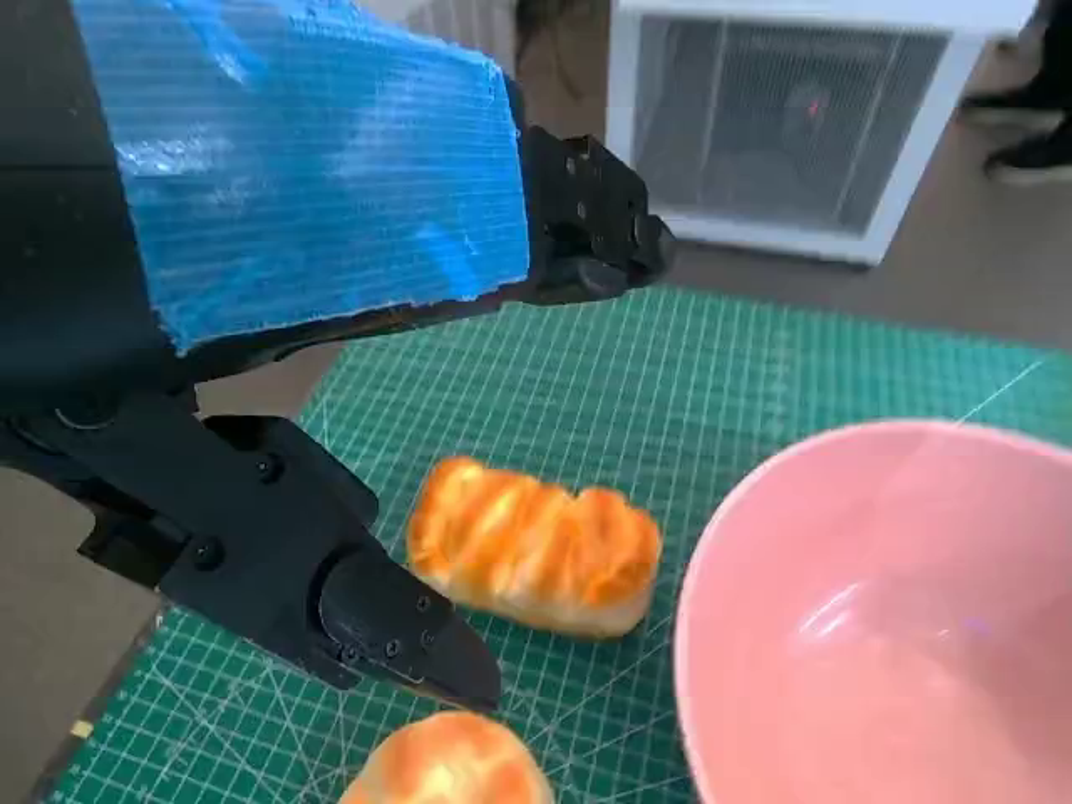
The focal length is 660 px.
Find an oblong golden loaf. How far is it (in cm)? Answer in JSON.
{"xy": [533, 546], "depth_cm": 27.2}
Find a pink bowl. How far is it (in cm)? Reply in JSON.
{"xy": [888, 622], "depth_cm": 27.2}
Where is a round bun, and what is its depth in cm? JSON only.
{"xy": [444, 766], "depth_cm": 21.6}
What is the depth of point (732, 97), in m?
1.26
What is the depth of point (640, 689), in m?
0.27
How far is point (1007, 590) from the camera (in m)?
0.25
